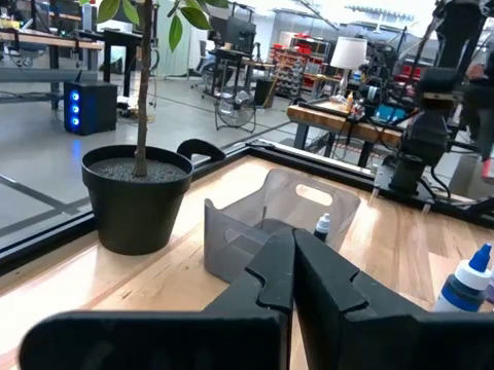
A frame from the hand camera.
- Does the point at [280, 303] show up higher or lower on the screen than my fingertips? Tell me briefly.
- The point at [280, 303] is lower in the picture.
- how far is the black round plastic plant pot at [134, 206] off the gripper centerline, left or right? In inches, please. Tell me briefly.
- Looks like 5.8 inches left.
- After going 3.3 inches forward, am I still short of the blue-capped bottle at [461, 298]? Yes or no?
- yes
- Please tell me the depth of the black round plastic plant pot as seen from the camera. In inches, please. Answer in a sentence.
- It's 13.5 inches away.
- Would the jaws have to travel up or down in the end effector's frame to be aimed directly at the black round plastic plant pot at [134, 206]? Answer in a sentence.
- You'd move down.
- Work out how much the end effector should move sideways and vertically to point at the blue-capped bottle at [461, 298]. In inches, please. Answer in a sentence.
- That's 6.7 inches right and 5.7 inches down.
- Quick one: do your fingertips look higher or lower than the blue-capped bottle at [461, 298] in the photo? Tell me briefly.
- The fingertips are higher in the photo.
